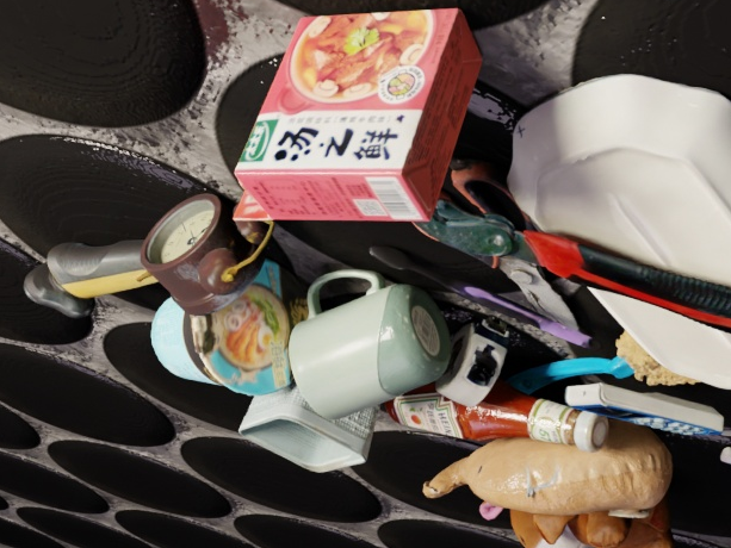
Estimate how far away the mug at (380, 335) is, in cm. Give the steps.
Edge pixels: (288, 346), (452, 346)
Real size ≈ 13.0 cm
Size in pixels = 452 − 288 = 164 px
Focal length ≈ 1090 px
Distance from the camera = focal length × real size ÷ size in pixels = 1090 × 13.0 ÷ 164 = 86.4 cm
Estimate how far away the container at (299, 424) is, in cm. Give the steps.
Edge pixels: (245, 414), (370, 446)
Real size ≈ 11.2 cm
Size in pixels = √((370 − 245)² + (446 − 414)²) = 129 px
Distance from the camera = focal length × real size ÷ size in pixels = 1090 × 11.2 ÷ 129 = 94.6 cm
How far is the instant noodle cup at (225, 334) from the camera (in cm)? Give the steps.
Edge pixels: (154, 317), (304, 317)
Real size ≈ 12.6 cm
Size in pixels = 304 − 154 = 150 px
Distance from the camera = focal length × real size ÷ size in pixels = 1090 × 12.6 ÷ 150 = 91.6 cm
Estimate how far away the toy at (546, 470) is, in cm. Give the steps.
Edge pixels: (428, 481), (670, 481)
Real size ≈ 21.2 cm
Size in pixels = 670 − 428 = 242 px
Distance from the camera = focal length × real size ÷ size in pixels = 1090 × 21.2 ÷ 242 = 95.5 cm
